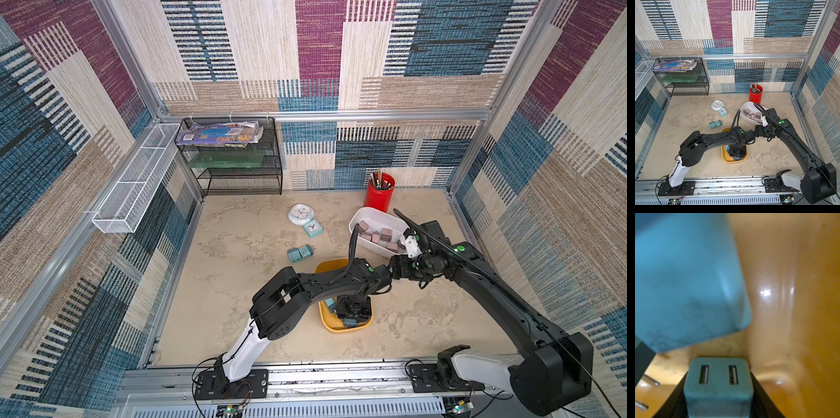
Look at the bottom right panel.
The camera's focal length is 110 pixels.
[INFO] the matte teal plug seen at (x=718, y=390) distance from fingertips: 2.5 cm.
